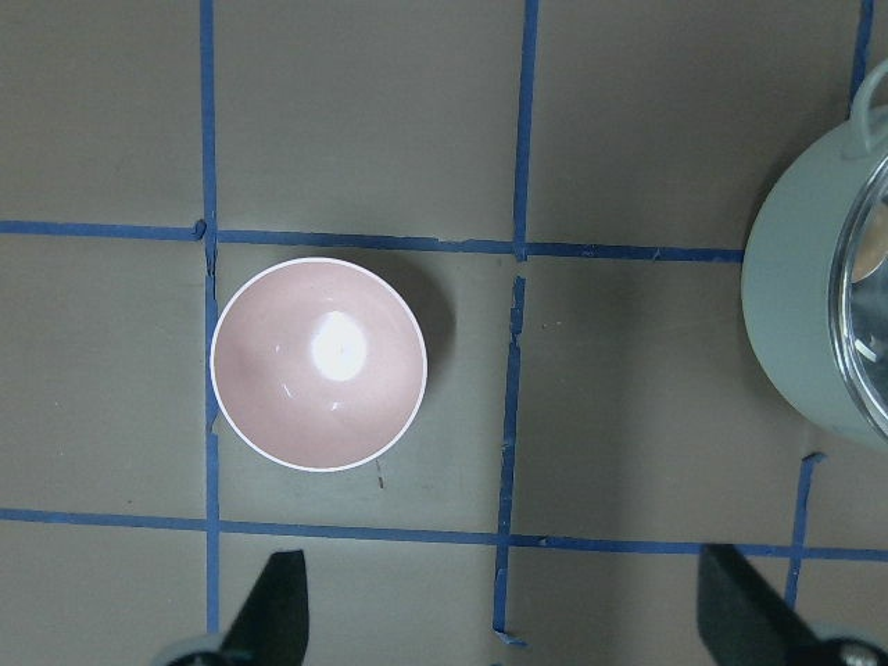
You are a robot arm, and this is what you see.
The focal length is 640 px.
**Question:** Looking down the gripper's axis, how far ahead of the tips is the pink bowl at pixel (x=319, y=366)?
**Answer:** 13.7 in.

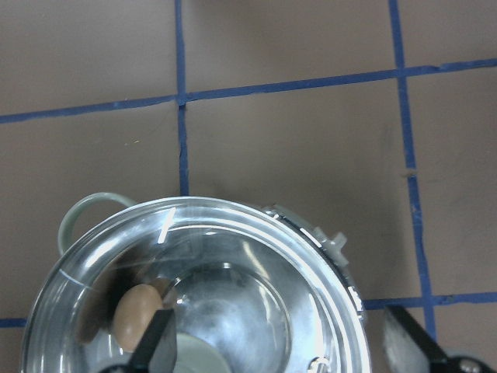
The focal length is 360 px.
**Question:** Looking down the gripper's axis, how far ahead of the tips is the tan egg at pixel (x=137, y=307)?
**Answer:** 5.9 in.

